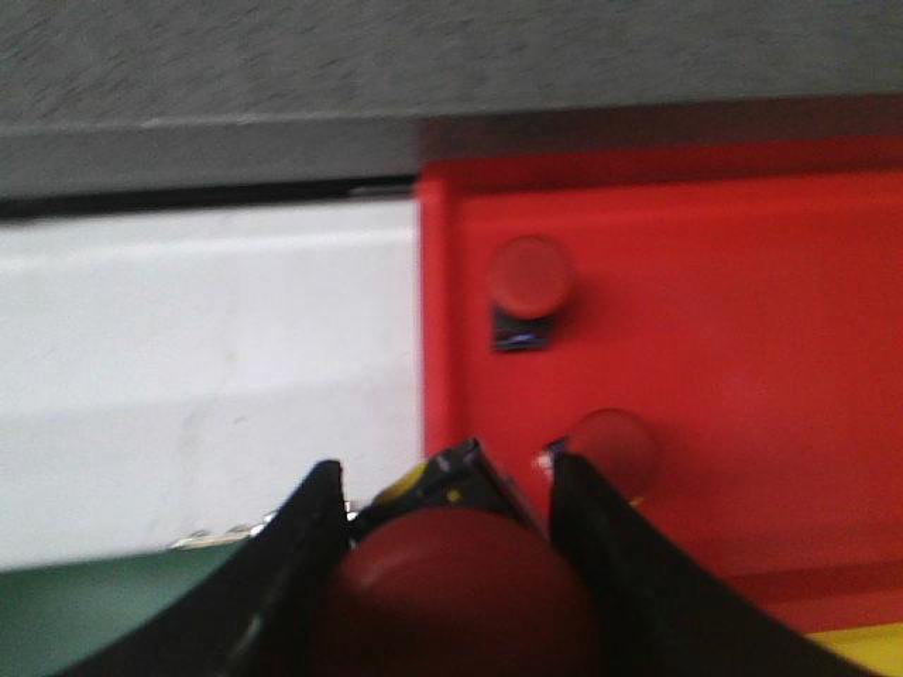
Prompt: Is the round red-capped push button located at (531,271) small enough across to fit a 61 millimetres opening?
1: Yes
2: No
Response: 1

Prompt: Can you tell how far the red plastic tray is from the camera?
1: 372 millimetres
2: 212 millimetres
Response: 1

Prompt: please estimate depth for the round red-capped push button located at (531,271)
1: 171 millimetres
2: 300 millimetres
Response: 2

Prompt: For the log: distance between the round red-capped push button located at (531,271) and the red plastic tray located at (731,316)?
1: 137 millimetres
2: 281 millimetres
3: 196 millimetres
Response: 1

